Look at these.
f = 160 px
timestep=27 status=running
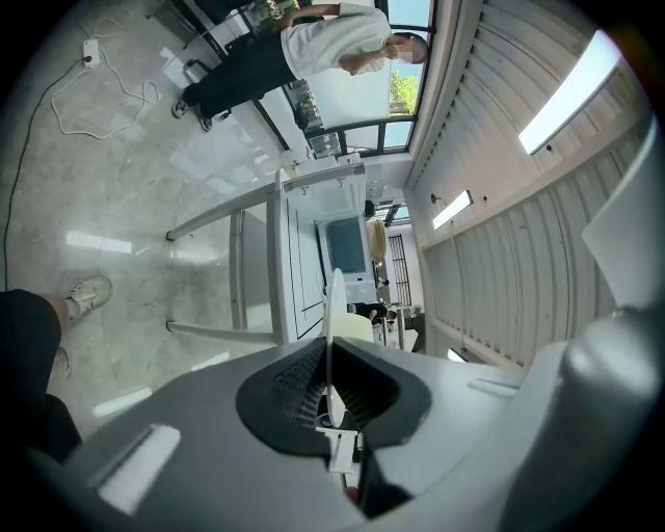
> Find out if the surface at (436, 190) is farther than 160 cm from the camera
Yes
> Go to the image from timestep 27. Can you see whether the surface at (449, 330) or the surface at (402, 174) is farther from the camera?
surface at (402, 174)
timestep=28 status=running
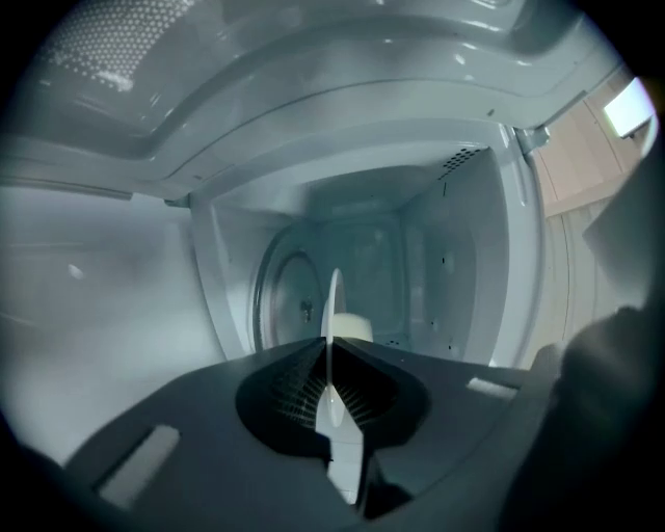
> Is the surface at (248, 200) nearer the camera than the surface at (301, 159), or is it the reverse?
surface at (301, 159)
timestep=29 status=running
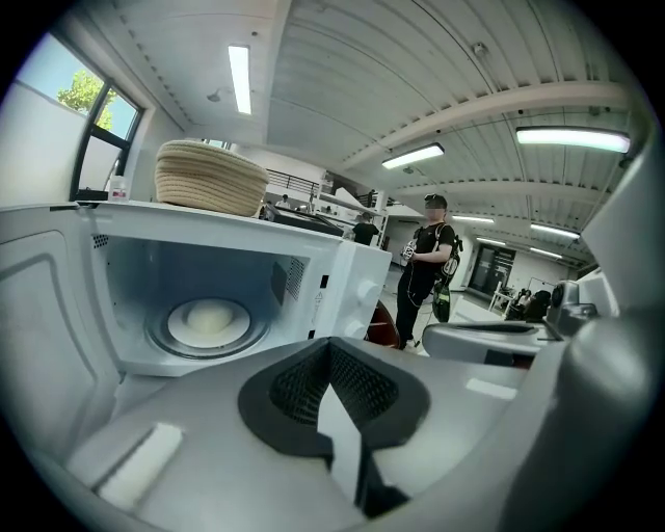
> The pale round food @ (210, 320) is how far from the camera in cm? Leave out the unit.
23
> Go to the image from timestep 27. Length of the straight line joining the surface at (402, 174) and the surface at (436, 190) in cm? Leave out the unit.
108
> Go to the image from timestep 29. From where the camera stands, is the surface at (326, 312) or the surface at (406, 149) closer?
surface at (326, 312)
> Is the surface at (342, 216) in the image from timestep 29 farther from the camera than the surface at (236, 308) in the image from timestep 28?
Yes
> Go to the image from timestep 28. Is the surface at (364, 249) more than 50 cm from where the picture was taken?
No
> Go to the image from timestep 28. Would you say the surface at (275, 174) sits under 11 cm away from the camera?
Yes
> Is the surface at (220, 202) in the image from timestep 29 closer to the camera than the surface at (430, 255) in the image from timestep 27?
Yes
